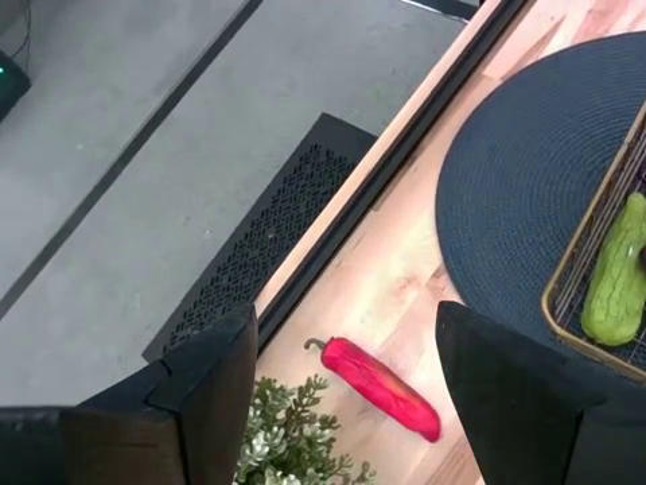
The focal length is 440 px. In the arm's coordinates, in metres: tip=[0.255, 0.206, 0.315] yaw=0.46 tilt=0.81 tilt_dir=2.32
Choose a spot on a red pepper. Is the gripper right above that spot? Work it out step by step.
Red pepper: pixel (380, 388)
Where the gripper would land: (422, 407)
Offset right in the picture ≈ -0.034 m
Offset up in the picture ≈ 0.016 m
Picture right, in the arm's axes = (cos(yaw), sin(yaw)) = (cos(0.46), sin(0.46)) = (0.896, 0.444)
Picture up, in the arm's axes = (-sin(yaw), cos(yaw)) = (-0.444, 0.896)
Move = offset right × picture right + offset up × picture up = -0.034 × (0.896, 0.444) + 0.016 × (-0.444, 0.896) = (-0.038, -0.001) m
New position = tip + move = (0.255, 0.206) + (-0.038, -0.001) = (0.217, 0.205) m
Length of the move = √((-0.038)² + (-0.001)²) = 0.038 m
Lined up (within 0.02 m)? 0.038 ≥ 0.02, so no
